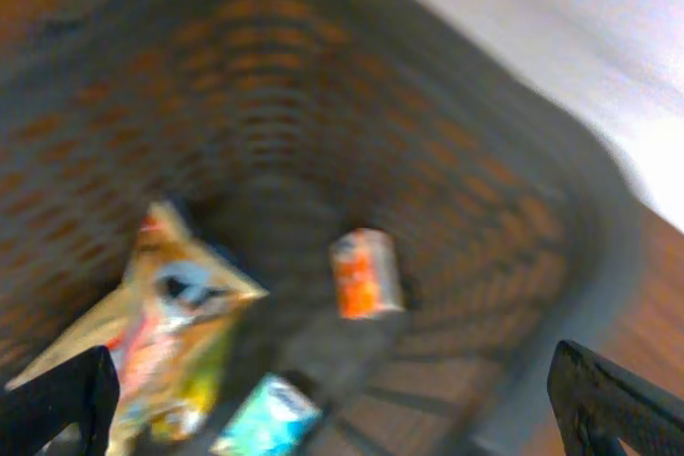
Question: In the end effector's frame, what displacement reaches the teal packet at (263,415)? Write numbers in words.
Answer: Six centimetres to the left, twenty-five centimetres down and nineteen centimetres forward.

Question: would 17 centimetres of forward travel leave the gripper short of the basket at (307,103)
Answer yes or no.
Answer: Yes.

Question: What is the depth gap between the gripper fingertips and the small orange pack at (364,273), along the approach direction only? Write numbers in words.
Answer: Twenty-eight centimetres.

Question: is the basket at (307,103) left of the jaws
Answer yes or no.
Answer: Yes.

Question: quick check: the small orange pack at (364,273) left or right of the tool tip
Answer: Right.

